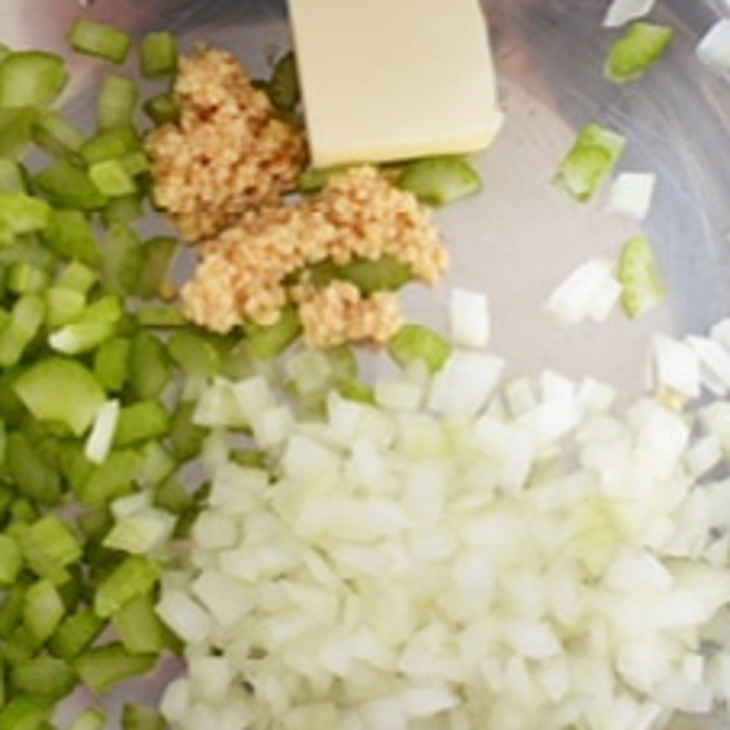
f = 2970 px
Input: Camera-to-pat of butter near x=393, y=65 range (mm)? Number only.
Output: 477
